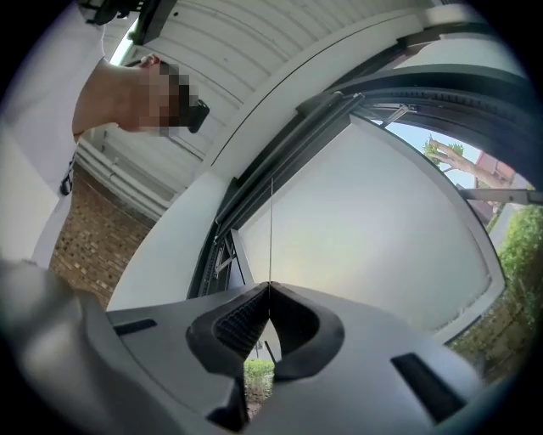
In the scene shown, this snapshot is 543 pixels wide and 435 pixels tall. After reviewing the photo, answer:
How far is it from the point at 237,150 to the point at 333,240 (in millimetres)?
1165

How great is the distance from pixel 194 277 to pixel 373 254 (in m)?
0.62

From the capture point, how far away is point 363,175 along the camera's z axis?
1.203ft

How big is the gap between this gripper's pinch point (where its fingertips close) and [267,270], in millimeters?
447

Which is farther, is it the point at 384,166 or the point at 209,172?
the point at 209,172

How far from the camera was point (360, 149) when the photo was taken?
1.264 feet

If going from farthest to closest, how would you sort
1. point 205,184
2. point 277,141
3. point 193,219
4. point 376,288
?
point 277,141 → point 205,184 → point 193,219 → point 376,288

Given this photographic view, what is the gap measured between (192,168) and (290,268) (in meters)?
1.66

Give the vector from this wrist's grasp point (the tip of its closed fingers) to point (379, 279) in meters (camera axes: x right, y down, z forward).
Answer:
(0.307, 0.117, 0.164)

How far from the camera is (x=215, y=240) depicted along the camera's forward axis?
1.905 feet

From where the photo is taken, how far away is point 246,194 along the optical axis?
591mm

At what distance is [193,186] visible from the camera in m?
0.81

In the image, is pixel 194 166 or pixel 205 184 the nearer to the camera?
pixel 205 184

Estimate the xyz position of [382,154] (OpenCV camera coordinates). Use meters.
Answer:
(0.379, -0.216, 0.328)

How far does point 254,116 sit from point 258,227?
39.62 inches

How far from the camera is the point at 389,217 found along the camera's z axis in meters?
0.29

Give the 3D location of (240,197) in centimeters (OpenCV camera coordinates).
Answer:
(-13.9, -9.7, 59.7)

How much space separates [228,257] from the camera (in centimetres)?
58.0

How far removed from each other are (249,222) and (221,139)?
98.7 centimetres

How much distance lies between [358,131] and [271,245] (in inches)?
23.20

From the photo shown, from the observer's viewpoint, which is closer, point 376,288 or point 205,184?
point 376,288

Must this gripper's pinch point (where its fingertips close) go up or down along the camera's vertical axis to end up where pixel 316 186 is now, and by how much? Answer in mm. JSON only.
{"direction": "up", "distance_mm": 176}

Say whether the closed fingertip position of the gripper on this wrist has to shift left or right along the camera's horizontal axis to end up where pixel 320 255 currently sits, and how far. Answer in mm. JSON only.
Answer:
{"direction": "right", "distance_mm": 175}

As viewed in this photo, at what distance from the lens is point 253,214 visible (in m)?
0.65

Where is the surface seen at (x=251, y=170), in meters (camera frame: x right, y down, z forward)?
(-0.181, -0.469, 1.221)

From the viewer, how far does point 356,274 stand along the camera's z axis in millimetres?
316

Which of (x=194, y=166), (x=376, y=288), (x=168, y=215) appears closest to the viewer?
(x=376, y=288)
